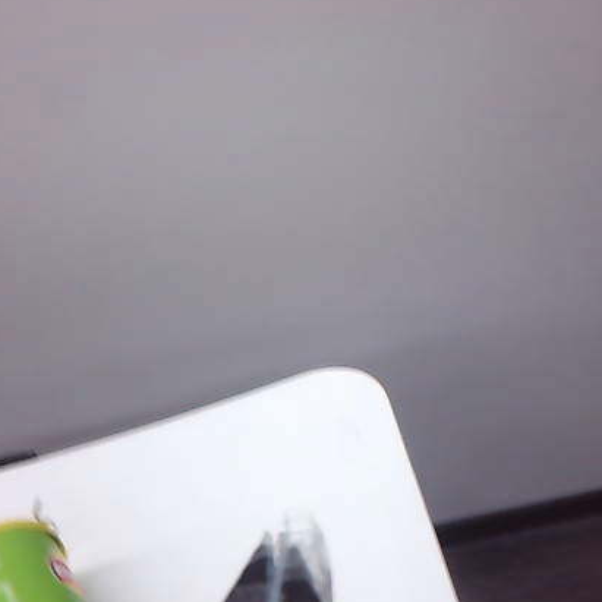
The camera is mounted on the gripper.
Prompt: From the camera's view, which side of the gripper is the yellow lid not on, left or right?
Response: Right.

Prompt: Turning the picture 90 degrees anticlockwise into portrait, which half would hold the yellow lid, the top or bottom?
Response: Bottom.

